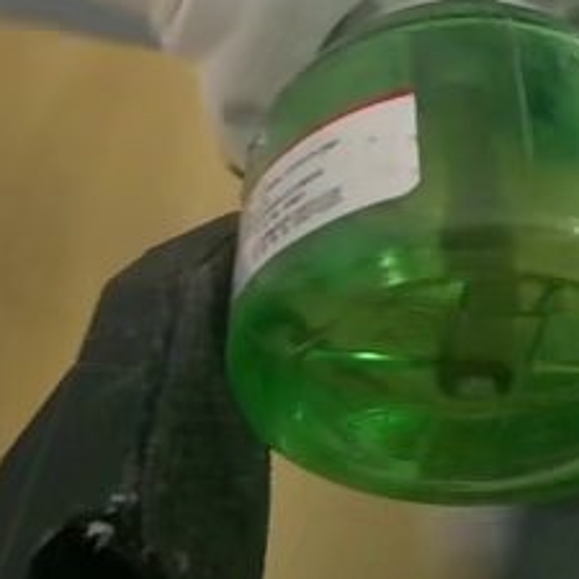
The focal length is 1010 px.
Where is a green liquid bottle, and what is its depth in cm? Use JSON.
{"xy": [482, 315], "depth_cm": 7.8}
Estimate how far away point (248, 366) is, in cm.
8.0
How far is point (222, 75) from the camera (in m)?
0.107
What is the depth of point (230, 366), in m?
0.079
